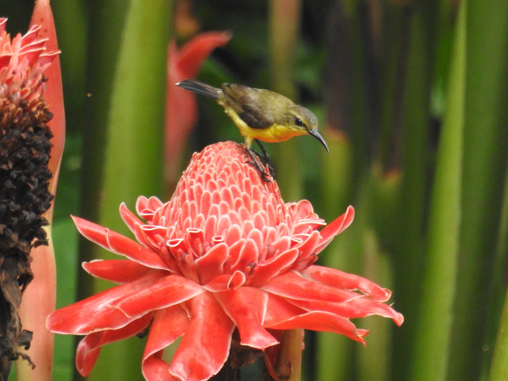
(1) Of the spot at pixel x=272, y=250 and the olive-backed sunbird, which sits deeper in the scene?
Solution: the olive-backed sunbird
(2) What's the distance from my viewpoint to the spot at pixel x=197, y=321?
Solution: about 47.9 cm
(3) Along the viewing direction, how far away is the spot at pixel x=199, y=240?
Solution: about 50.3 cm
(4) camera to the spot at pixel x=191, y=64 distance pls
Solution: about 82.8 cm
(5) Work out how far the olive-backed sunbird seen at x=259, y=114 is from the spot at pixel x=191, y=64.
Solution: about 21.1 cm
